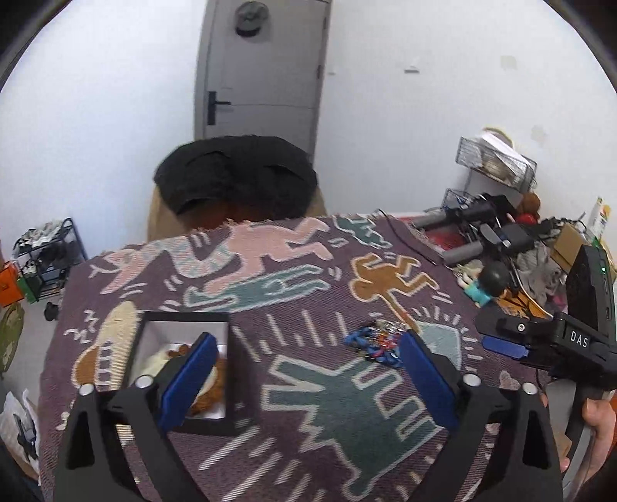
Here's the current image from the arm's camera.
Q: Report the depth value at point x=366, y=158. (Unit: meters) Round it. Number only.
A: 1.22
Q: Does point x=426, y=192 lie beyond 0.5 m of the camera?
A: Yes.
Q: Which sits closer to the camera, point x=338, y=220 or point x=294, y=356, in this frame?
A: point x=294, y=356
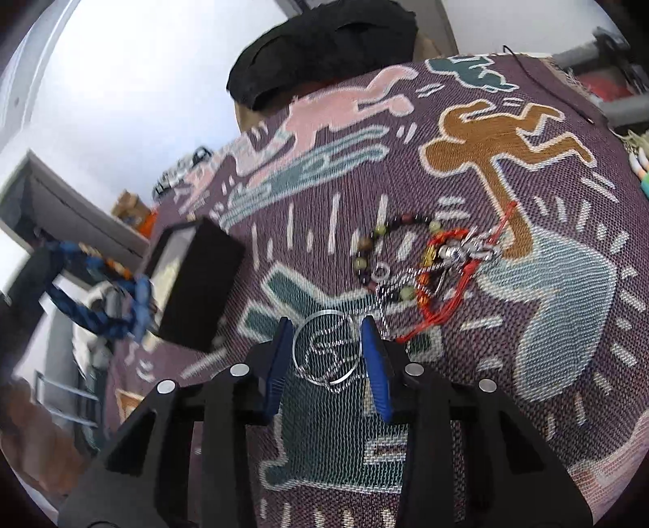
Q: Report the depth value at point x=333, y=451. (Unit: meters) Round it. Number only.
A: 0.12
Q: Does point x=335, y=418 lie beyond 0.093 m of the camera?
A: Yes.
Q: Which sits closer to the camera, point x=390, y=451 or point x=175, y=352, in this frame?
A: point x=390, y=451
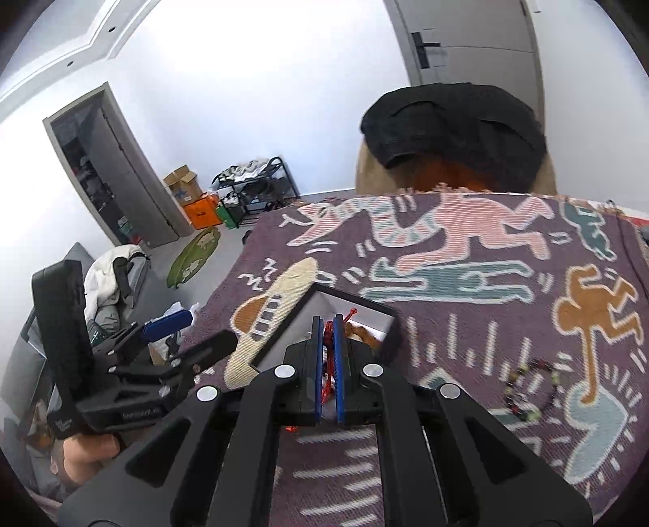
Q: Report the depth value at point x=237, y=220. (Unit: meters) Round it. Number only.
A: 2.16
Q: Does point x=243, y=374 lie beyond 0.5 m of the camera?
A: No.
Q: Which sits closer to the camera, point x=347, y=465 or point x=494, y=134, in this frame?
A: point x=347, y=465
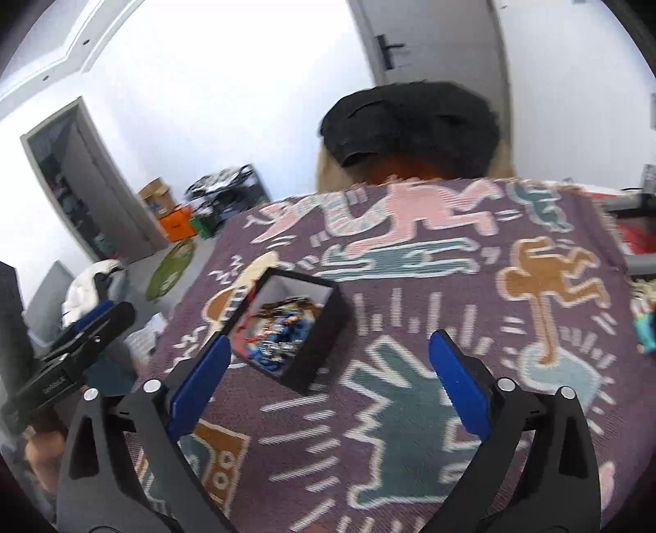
Q: Report the depth value at point x=222, y=457. (Unit: meters) Round it. Number only.
A: 0.20
Q: Does point x=365, y=221 lie beyond 0.84 m of the camera?
A: No.
Q: Which sits closer to the camera, point x=445, y=446 or point x=234, y=200, in this frame?
A: point x=445, y=446
